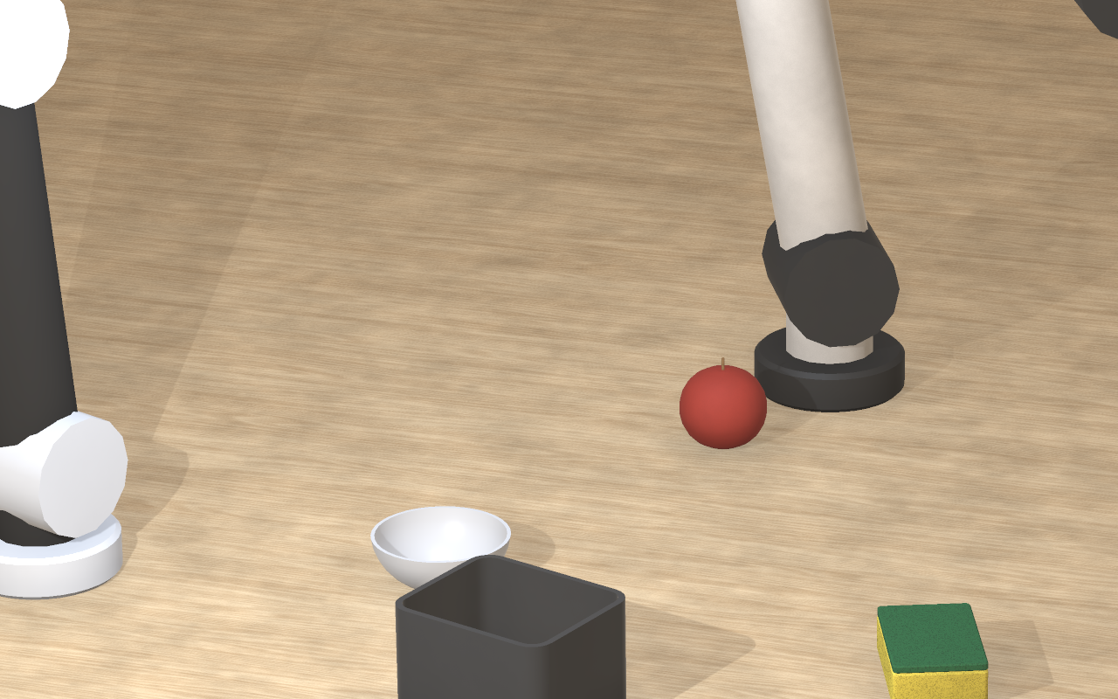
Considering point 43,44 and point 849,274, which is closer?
point 43,44

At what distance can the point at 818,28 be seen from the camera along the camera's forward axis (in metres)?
4.190

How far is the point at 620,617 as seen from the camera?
12.219 ft

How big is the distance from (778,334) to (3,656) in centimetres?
82.8

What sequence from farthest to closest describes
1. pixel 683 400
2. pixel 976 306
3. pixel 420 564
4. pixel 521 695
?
pixel 976 306, pixel 683 400, pixel 420 564, pixel 521 695

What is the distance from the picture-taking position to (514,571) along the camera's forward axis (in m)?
3.792

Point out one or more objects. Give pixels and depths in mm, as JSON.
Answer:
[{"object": "sponge", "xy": [932, 652], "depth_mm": 3759}]

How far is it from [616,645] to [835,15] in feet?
5.529

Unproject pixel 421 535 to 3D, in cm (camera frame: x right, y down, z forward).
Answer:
(-10.8, 14.6, 400.7)

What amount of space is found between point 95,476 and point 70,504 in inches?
1.25

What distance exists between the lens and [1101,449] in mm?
4203

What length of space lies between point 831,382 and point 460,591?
1.936 feet

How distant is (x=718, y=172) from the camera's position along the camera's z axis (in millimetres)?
4849

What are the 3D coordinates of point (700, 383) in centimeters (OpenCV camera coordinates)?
(11.7, 2.8, 418.9)

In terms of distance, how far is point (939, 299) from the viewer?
4.529 m

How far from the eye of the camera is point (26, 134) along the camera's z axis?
3.830 metres

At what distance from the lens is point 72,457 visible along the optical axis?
12.888 ft

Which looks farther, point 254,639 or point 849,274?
point 849,274
